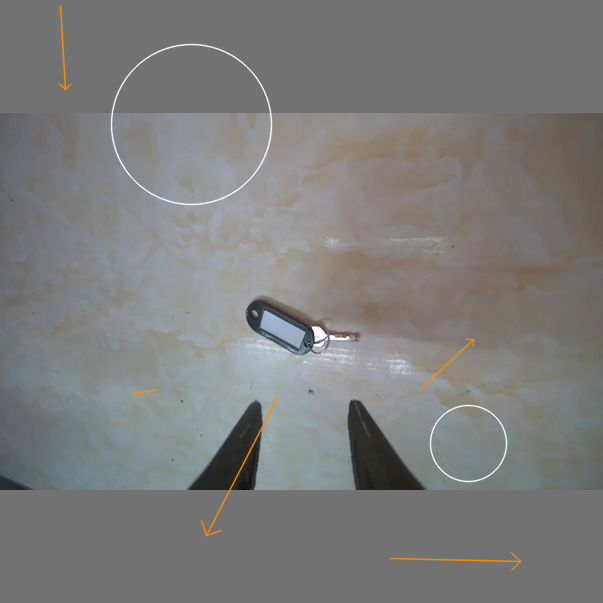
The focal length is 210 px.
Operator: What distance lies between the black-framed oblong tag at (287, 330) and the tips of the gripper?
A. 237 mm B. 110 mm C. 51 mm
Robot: C. 51 mm
